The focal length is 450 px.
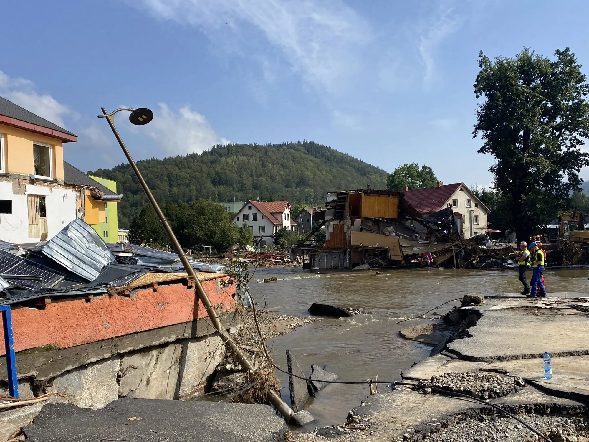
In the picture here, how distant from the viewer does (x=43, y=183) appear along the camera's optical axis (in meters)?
13.9

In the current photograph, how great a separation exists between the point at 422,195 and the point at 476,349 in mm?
48557

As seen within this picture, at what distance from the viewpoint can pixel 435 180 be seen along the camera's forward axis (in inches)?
2928

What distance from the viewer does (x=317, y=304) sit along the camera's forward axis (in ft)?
52.9

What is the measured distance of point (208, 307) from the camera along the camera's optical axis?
6582 millimetres

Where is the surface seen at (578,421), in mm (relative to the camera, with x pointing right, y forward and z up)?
(2990, 4684, -2108)

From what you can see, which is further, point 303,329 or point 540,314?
point 303,329

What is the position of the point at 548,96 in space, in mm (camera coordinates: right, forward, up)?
(20431, 35781, 10021)

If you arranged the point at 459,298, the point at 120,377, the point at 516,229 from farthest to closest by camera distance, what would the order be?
the point at 516,229
the point at 459,298
the point at 120,377

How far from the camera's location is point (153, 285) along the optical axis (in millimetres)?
6406

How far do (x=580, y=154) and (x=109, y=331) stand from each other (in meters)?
39.7

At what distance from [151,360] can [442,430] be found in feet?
13.4

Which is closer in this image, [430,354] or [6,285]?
[6,285]

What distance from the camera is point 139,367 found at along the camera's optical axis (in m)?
6.32

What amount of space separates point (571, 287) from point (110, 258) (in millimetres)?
20471

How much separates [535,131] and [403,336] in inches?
1204

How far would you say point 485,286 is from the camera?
2219cm

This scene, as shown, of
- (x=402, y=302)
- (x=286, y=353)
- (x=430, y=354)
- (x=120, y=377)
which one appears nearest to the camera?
(x=120, y=377)

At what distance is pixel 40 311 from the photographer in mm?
5156

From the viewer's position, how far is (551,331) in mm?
8117

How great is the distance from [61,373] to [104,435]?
192 centimetres

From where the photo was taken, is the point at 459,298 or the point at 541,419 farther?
the point at 459,298

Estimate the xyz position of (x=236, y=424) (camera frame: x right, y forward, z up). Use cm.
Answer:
(-59, 446, -204)
